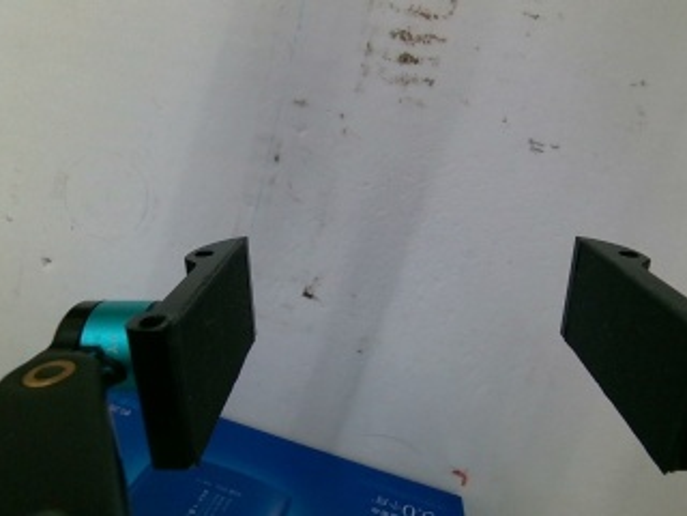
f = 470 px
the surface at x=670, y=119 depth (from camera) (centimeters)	22.7
